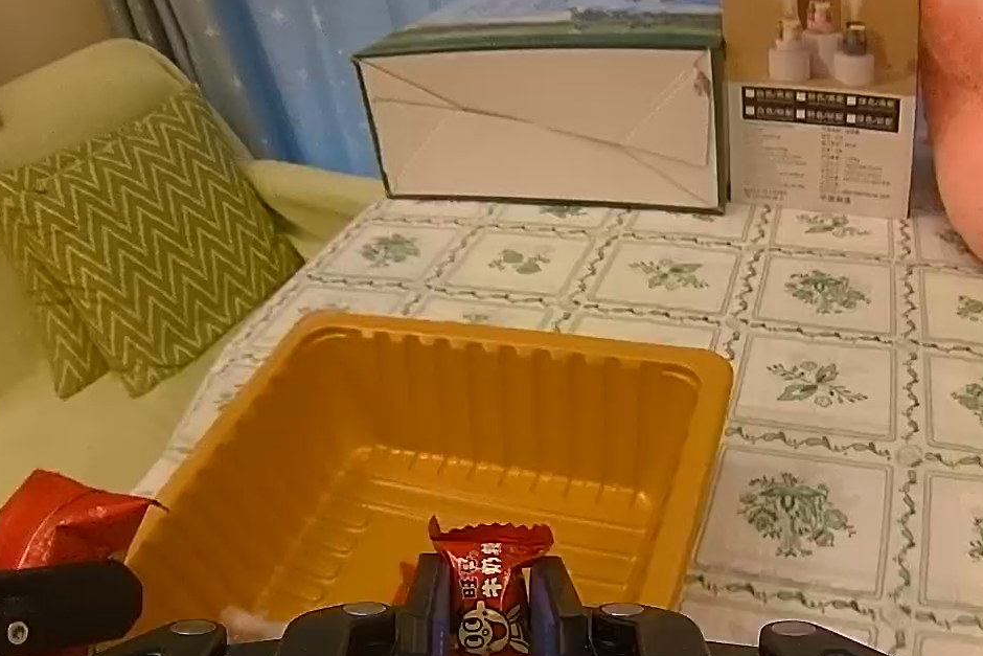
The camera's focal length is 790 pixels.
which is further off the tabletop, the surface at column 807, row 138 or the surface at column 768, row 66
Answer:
surface at column 768, row 66
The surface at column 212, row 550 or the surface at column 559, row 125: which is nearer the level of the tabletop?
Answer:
surface at column 212, row 550
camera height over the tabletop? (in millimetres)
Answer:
271
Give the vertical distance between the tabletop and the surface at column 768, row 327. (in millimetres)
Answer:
0
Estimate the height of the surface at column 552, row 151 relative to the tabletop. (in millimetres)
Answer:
42
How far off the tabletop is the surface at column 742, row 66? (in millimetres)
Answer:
101
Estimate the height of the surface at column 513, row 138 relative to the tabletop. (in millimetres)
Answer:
52
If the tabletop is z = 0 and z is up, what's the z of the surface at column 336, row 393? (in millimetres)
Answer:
34
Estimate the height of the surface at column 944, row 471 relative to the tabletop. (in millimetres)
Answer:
0
